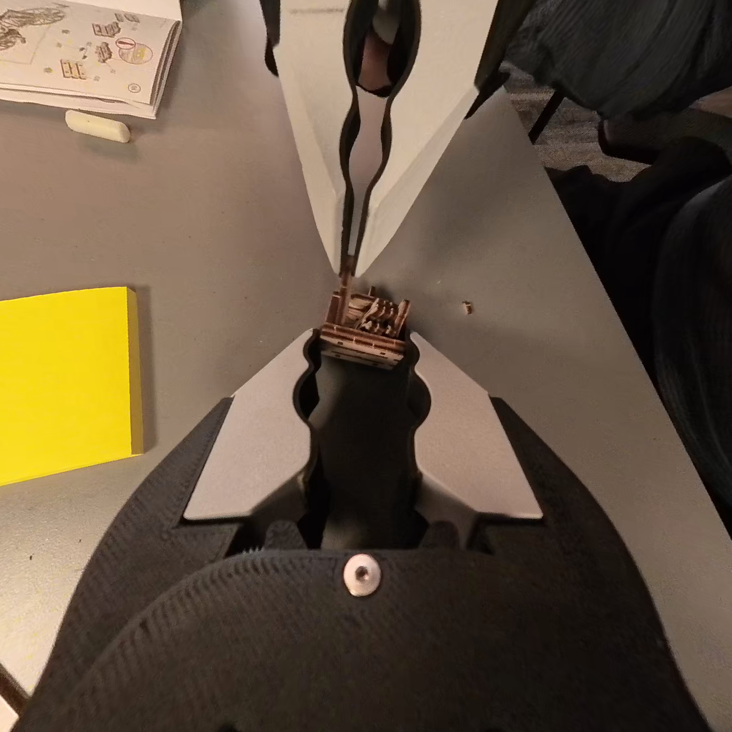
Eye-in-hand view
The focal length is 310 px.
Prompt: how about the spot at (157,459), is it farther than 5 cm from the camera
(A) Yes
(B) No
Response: (A)

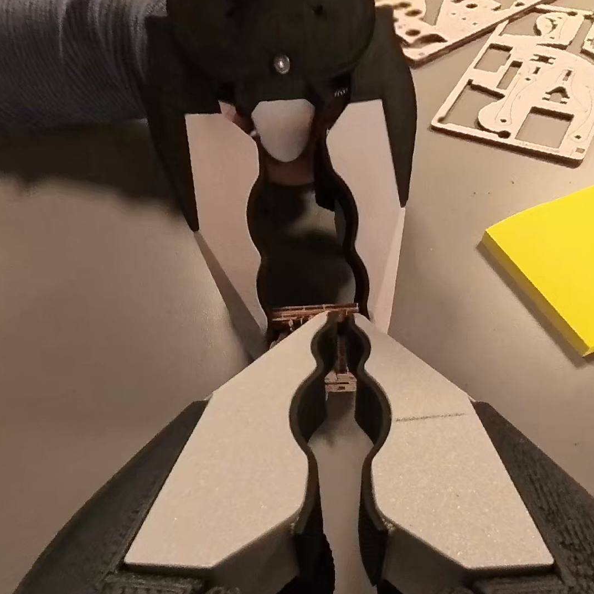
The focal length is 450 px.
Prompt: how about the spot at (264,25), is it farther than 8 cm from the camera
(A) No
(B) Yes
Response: (B)

